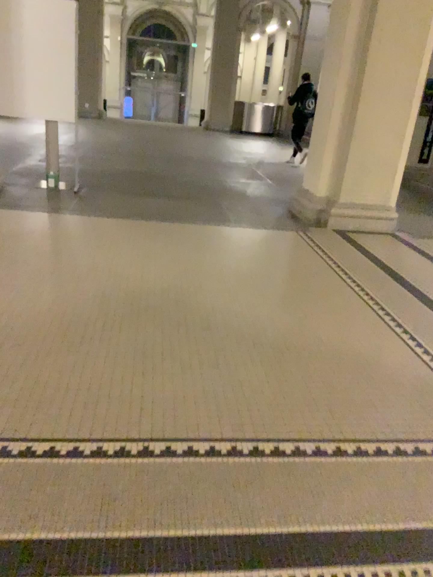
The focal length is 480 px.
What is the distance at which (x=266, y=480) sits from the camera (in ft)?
5.40

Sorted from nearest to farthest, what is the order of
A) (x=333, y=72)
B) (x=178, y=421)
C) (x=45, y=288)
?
(x=178, y=421), (x=45, y=288), (x=333, y=72)

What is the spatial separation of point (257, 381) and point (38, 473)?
1.01m

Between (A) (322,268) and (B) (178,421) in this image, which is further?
(A) (322,268)

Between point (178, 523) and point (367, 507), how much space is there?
2.02 feet

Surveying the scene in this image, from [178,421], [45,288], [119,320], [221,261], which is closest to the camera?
[178,421]

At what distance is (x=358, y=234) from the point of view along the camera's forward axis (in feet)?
16.3

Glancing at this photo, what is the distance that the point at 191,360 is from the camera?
232 centimetres

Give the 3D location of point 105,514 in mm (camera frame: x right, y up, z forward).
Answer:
(-326, -690, 1441)

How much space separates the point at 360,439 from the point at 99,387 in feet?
3.54

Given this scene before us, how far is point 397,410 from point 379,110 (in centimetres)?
358

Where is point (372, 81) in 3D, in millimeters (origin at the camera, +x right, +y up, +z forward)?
(1508, 1939, 4668)

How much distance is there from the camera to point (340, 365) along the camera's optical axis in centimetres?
242

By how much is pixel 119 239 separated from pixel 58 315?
1420mm

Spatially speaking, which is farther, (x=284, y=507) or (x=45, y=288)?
(x=45, y=288)

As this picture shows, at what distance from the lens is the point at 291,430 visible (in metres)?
1.90

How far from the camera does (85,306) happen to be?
2734 millimetres

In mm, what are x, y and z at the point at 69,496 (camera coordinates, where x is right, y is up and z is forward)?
(-451, -662, 1500)

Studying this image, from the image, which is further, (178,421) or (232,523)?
(178,421)

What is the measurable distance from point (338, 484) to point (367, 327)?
139 cm

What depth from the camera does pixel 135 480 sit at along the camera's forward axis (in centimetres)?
159

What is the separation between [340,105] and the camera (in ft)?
16.0

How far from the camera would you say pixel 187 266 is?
352cm
